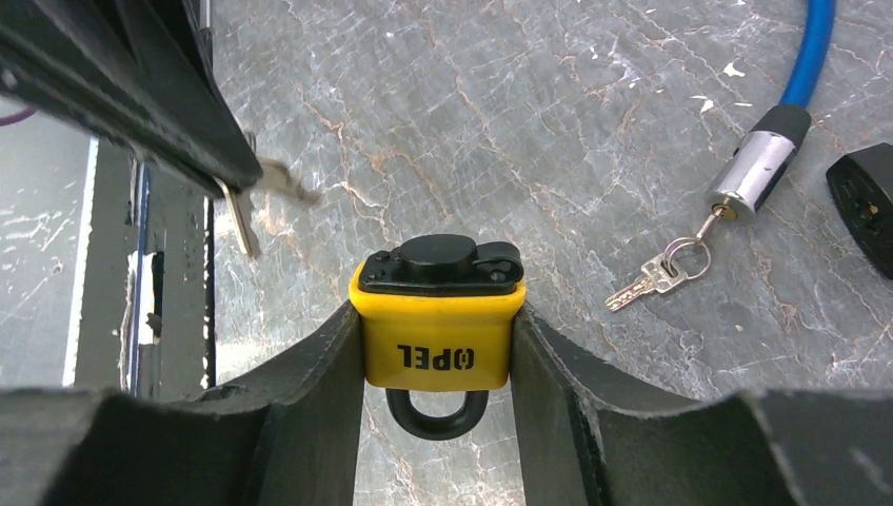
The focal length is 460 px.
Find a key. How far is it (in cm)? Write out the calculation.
Position in the image: (658, 281)
Edge pixels: (609, 307), (677, 263)
Span in the image = √((677 − 609)² + (307 − 263)²) = 81 px
True span ≈ 4.0 cm
Distance = focal length × true span ÷ span in the image = 460 × 4.0 ÷ 81 = 22.7 cm
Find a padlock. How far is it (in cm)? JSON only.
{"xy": [438, 290], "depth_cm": 12.4}
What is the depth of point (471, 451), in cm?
23.3
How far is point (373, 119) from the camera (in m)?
0.32
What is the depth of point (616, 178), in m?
0.25
